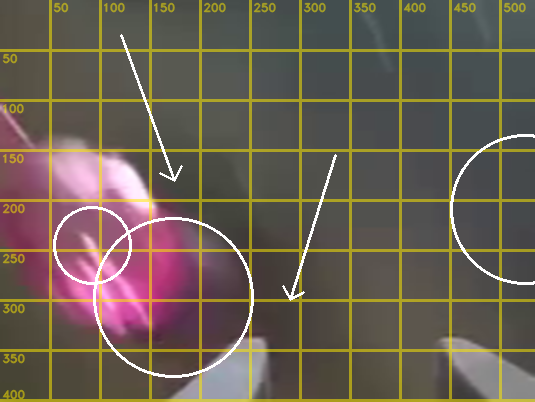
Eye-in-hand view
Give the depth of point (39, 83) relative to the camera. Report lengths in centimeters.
41.5 centimetres.
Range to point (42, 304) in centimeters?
35.8 centimetres.
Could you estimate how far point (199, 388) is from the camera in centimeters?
8.5 centimetres.
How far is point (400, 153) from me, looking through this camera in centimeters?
32.4 centimetres.
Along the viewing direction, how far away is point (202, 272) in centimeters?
33.6 centimetres.
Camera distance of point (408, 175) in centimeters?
31.8 centimetres.
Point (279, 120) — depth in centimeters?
35.2 centimetres.
